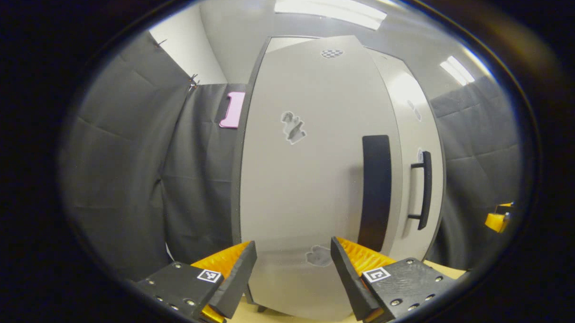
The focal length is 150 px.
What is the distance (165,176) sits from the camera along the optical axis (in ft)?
2.31

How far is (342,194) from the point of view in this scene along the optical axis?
0.583 feet

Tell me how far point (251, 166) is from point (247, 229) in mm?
127

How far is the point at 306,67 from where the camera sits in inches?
10.01

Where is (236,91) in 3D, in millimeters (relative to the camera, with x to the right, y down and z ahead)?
(-411, -642, 1047)

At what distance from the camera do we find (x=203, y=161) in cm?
82.1

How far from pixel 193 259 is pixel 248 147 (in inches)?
36.46

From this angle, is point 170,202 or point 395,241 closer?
point 395,241

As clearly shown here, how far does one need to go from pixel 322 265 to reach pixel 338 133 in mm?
215

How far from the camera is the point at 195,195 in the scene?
741mm

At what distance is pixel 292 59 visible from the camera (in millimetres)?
280

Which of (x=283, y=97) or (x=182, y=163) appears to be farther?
(x=182, y=163)

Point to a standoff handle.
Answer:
(427, 190)

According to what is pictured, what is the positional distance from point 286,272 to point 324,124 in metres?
0.27

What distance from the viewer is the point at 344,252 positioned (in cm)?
9.9

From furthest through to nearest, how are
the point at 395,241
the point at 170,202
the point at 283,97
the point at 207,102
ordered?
the point at 207,102, the point at 170,202, the point at 283,97, the point at 395,241

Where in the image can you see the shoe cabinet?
(415, 112)

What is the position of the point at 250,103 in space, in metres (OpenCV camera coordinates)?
(-0.079, -0.142, 0.298)

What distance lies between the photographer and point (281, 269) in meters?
0.18
